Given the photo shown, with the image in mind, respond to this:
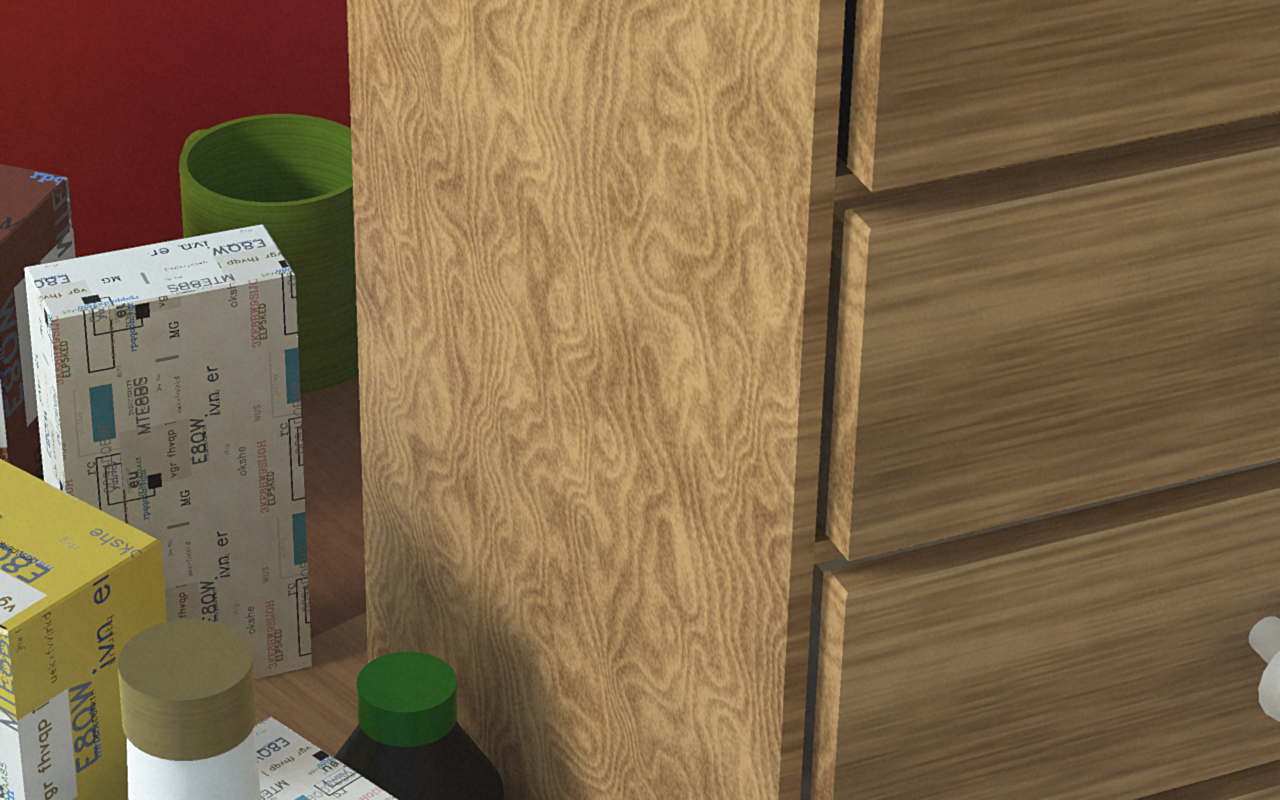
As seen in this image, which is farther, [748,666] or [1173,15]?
[748,666]

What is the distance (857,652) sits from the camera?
79.8 centimetres

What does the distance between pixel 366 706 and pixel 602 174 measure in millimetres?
219

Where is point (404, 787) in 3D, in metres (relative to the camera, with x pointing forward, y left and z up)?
(1.005, 0.070, -0.116)

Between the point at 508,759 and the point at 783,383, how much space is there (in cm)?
29.8

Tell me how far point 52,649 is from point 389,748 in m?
0.127

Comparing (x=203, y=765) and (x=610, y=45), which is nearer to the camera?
(x=203, y=765)

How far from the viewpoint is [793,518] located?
78.4 cm

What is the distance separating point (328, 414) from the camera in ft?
4.555

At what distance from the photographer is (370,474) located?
111.9 cm

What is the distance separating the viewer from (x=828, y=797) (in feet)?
2.699

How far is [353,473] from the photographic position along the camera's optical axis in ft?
4.435

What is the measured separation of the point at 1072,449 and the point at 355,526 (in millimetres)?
571

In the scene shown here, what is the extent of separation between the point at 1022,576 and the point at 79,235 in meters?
0.756

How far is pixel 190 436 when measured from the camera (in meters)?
1.168

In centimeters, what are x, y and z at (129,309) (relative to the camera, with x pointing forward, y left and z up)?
(113.2, 17.2, 3.1)

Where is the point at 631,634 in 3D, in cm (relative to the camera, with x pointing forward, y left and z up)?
(90.6, 0.2, -6.3)

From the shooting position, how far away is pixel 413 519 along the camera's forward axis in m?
1.082

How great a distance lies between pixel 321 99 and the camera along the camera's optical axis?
1.524 m

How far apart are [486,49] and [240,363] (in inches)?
10.69
